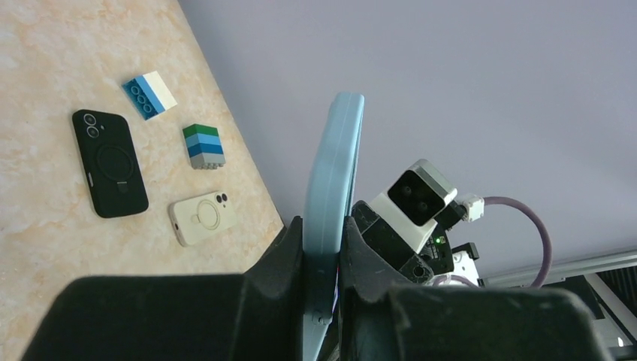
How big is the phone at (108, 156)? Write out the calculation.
Real size: about 15.0 cm
Opposite edges: (97, 111), (124, 215)
Size in the image = sqrt((124 - 97)^2 + (215 - 111)^2) = 107 px
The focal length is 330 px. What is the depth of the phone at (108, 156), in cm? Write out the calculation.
Distance from the camera = focal length * real size / size in the image = 330 * 15.0 / 107 = 46.3 cm
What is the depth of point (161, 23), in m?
0.654
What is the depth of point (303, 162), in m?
0.861
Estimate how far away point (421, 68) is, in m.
0.720
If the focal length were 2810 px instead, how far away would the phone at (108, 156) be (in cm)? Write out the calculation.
Distance from the camera = focal length * real size / size in the image = 2810 * 15.0 / 107 = 393.9 cm
